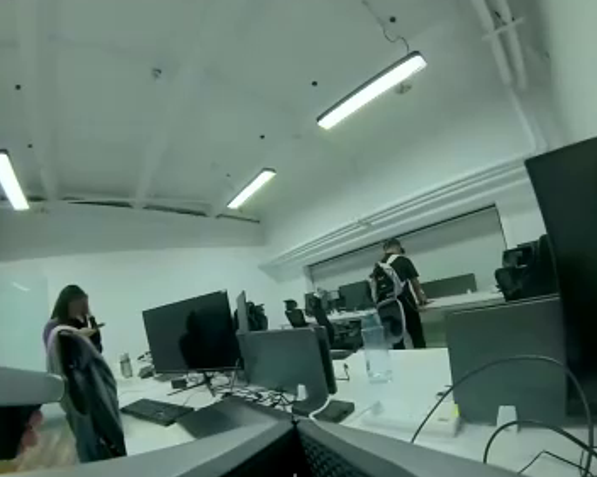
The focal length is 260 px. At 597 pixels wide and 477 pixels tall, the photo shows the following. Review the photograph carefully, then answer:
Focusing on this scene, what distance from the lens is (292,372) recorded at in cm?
79.9

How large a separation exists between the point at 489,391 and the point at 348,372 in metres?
0.68

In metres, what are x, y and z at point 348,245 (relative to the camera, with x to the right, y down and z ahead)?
(0.859, 0.103, 4.370)

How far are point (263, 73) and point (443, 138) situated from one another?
2.28 m

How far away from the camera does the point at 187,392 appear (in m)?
1.02

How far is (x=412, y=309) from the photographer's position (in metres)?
2.49

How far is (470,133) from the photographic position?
9.171 ft

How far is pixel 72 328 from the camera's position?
27.99 inches

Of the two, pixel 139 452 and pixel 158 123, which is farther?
pixel 158 123

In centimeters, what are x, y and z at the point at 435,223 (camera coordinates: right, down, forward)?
(195.6, -27.4, 348.8)

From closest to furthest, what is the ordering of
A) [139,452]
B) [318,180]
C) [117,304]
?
[139,452] < [117,304] < [318,180]

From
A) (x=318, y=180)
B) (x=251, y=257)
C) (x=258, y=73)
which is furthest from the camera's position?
(x=251, y=257)

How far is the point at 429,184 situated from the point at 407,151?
1.848 ft

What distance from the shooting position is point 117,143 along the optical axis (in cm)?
297.0

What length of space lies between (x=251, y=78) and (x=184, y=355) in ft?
9.09

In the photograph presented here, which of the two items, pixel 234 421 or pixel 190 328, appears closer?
pixel 234 421

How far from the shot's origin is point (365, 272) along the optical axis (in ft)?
14.29

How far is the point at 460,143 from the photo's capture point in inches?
113.94

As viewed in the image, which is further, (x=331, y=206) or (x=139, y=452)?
(x=331, y=206)

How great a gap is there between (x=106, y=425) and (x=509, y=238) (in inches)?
151.92

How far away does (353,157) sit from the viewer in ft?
13.41

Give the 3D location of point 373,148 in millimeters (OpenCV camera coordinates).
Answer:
(1126, -1380, 3816)

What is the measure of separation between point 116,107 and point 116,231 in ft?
7.07
